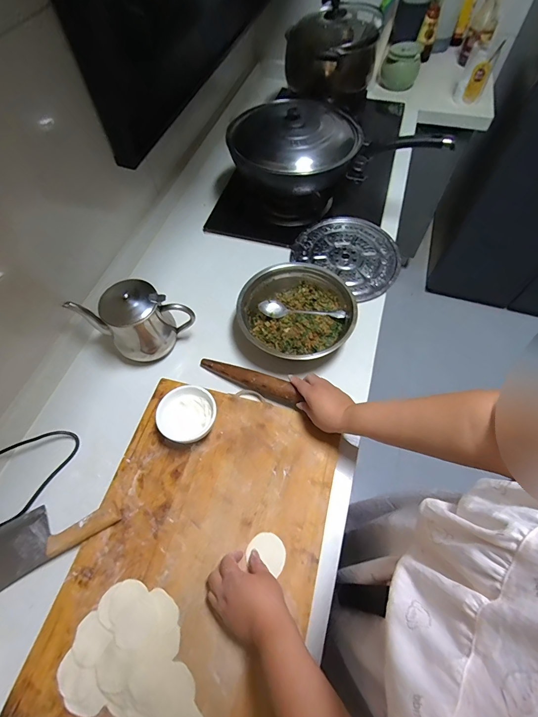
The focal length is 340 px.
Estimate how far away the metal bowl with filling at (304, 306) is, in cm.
69.5
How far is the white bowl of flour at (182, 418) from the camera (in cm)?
58.9
